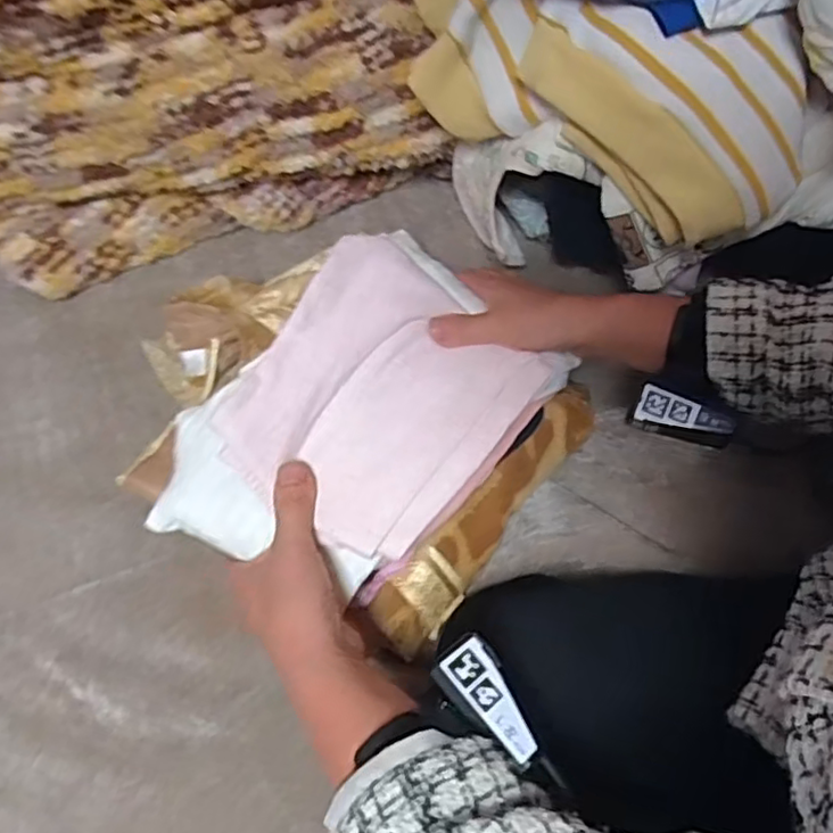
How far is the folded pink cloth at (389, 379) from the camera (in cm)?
45.9
